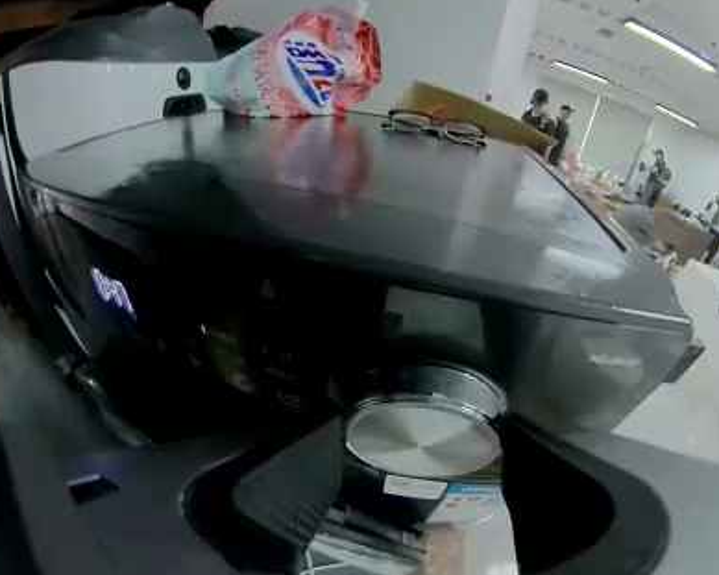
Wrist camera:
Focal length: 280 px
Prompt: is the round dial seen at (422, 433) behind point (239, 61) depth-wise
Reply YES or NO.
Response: NO

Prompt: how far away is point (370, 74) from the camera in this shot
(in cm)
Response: Approximately 40.7 centimeters.

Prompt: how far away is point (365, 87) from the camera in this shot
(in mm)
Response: 440 millimeters, roughly.

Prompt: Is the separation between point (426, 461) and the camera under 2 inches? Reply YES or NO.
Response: NO

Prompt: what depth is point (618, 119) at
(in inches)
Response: I'd estimate 145.3 inches.

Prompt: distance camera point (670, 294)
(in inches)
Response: I'd estimate 2.8 inches.

